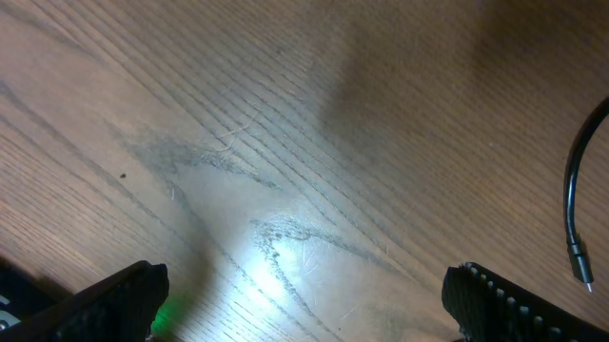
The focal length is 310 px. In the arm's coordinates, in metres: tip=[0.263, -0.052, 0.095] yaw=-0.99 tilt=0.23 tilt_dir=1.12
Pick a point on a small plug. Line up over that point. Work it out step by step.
Small plug: at (578, 256)
Going straight down, the gripper lands at: (324, 181)
Error right in the image ~ 0.156 m
Error up in the image ~ -0.040 m
Image right, in the arm's axes = (cos(yaw), sin(yaw)) = (cos(-0.99), sin(-0.99)) = (0.549, -0.836)
Image up, in the arm's axes = (-sin(yaw), cos(yaw)) = (0.836, 0.549)
Move = error right * image right + error up * image up = 0.156 * (0.549, -0.836) + (-0.040) * (0.836, 0.549) = (0.052, -0.152) m
New position = tip + move = (0.263, -0.052) + (0.052, -0.152) = (0.315, -0.204) m
Distance to move = sqrt(0.052**2 + (-0.152)**2) = 0.161 m
Lined up before the move (within 0.02 m)? 0.161 >= 0.02, so no
